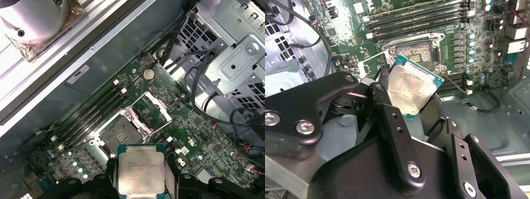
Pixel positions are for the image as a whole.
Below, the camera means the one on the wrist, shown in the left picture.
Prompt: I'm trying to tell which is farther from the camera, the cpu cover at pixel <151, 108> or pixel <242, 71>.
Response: The cpu cover at pixel <151, 108>

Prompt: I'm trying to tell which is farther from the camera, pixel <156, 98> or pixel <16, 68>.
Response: Pixel <16, 68>

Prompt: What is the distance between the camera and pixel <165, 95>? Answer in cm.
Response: Roughly 30.2 centimetres

